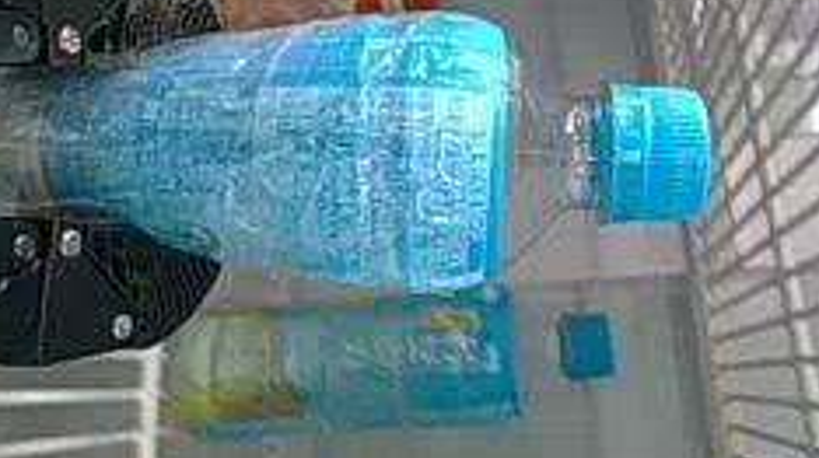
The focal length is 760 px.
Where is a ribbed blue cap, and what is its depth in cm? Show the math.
Pixel: (652, 131)
Opposite edges: (654, 89), (654, 218)
Span in the image = 218 − 89 = 129 px
True span ≈ 2.7 cm
Depth = focal length × true span ÷ span in the image = 760 × 2.7 ÷ 129 = 15.9 cm
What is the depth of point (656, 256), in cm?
49.8
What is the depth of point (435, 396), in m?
0.34
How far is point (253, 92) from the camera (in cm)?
14.5
